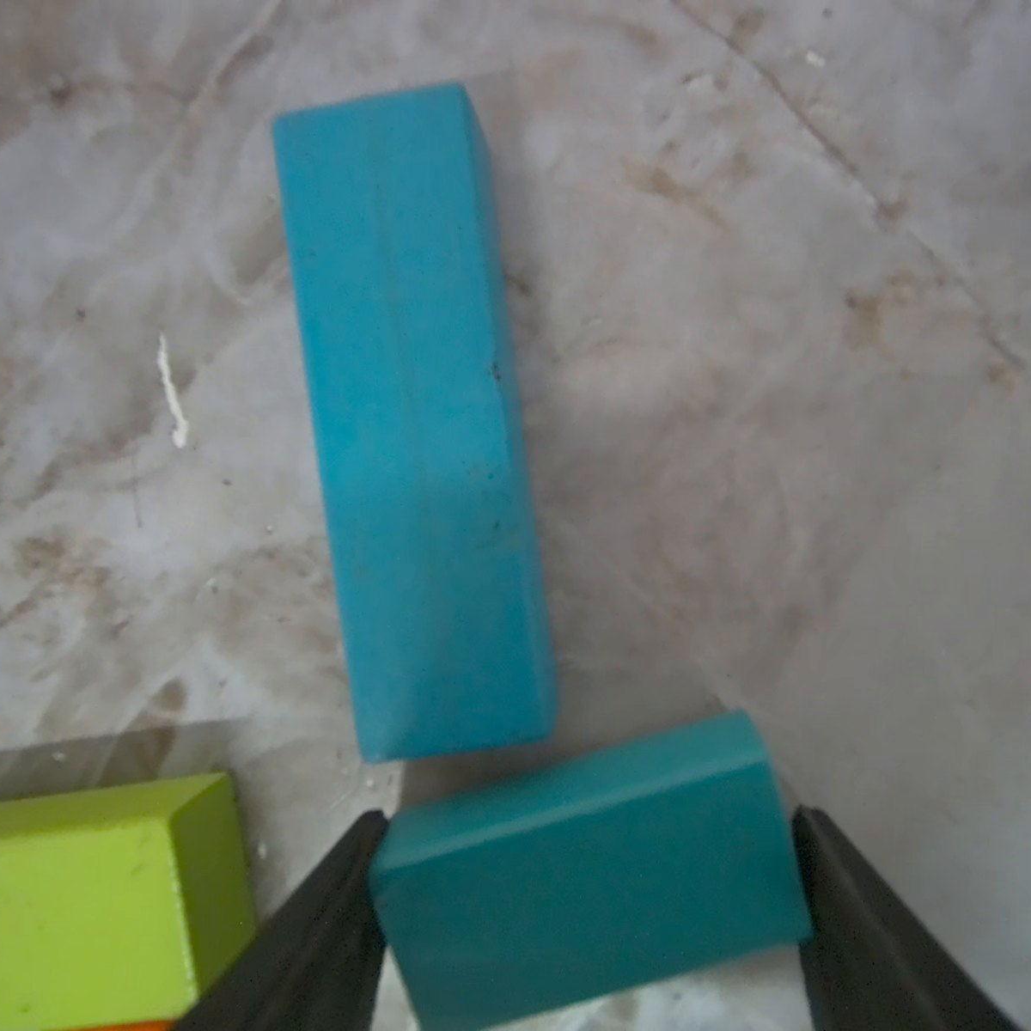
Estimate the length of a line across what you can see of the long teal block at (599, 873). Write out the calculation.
Real span ≈ 5.9 cm
Endpoints: (386, 933), (785, 821)
Apparent span = sqrt((785 - 386)^2 + (933 - 821)^2) = 414 px
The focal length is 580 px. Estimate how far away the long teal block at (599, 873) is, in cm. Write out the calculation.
Distance from the camera = focal length * real span / apparent span = 580 * 5.9 / 414 = 8.3 cm
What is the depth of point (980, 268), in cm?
9.2
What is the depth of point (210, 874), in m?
0.093
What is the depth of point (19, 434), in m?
0.101
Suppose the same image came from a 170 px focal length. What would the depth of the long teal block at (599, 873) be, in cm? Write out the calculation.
Distance from the camera = focal length * real span / apparent span = 170 * 5.9 / 414 = 2.4 cm
